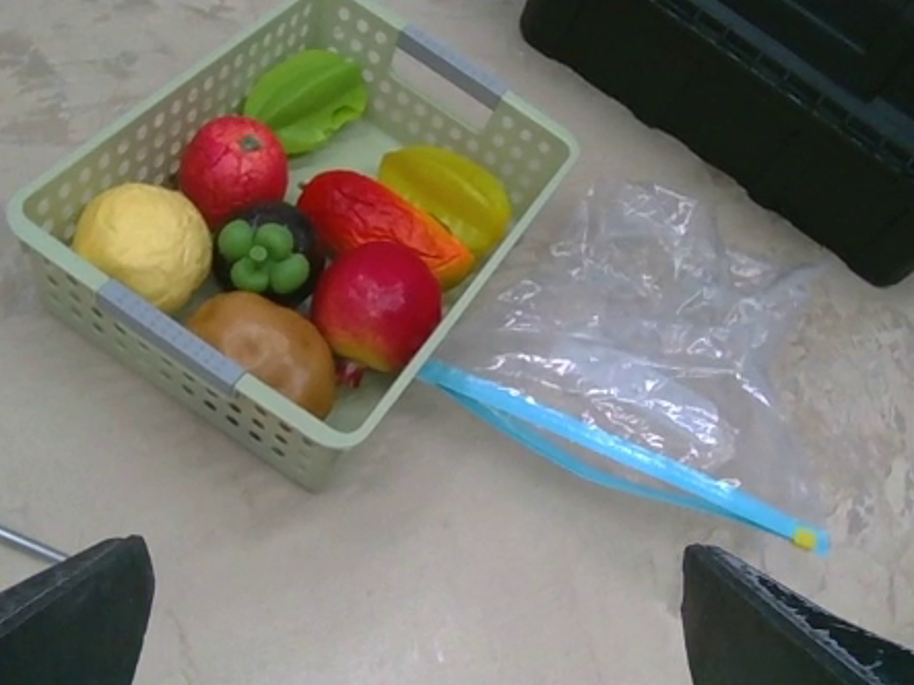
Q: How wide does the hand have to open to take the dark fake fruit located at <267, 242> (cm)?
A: 5.9 cm
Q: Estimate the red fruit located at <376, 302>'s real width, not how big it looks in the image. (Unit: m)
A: 0.069 m
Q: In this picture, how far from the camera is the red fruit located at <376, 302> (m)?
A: 0.488 m
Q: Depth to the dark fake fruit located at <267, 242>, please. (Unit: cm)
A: 48.3 cm
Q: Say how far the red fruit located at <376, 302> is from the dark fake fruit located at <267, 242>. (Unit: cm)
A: 6.7 cm
